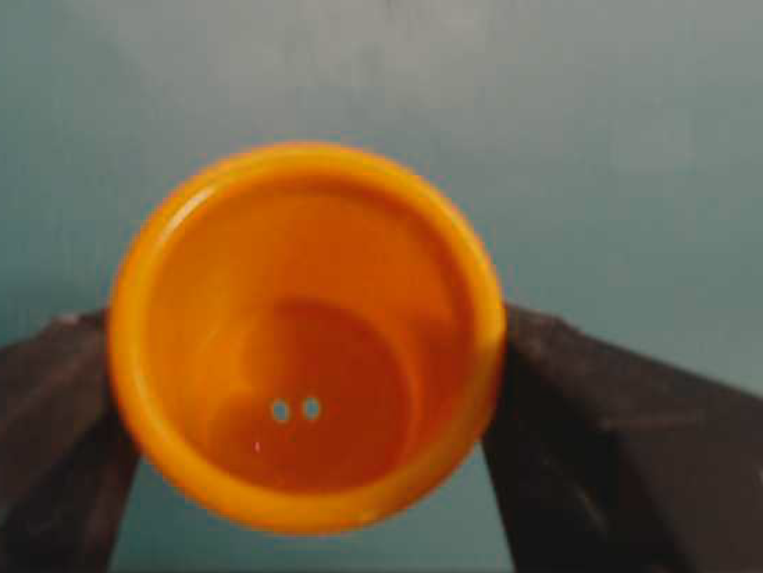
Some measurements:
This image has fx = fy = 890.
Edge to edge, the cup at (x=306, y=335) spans 6 centimetres.
